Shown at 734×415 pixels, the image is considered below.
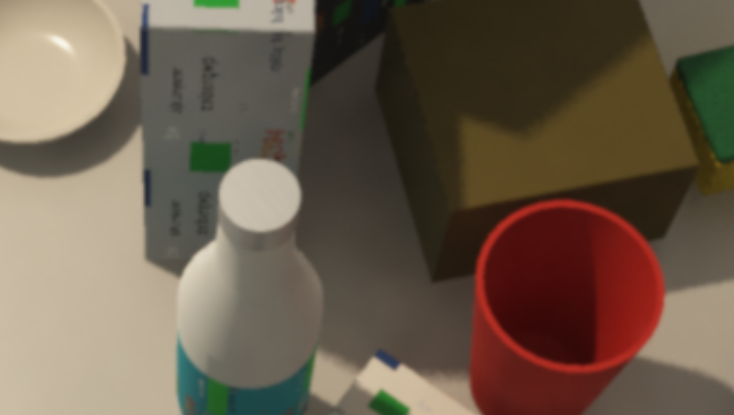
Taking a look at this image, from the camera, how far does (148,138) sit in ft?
2.87

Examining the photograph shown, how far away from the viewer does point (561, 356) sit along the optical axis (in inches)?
38.41

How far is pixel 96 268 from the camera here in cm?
97.9

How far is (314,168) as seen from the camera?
101.5 centimetres

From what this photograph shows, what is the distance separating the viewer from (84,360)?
0.96 metres

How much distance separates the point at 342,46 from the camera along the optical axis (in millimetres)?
1026

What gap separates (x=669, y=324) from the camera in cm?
99.3
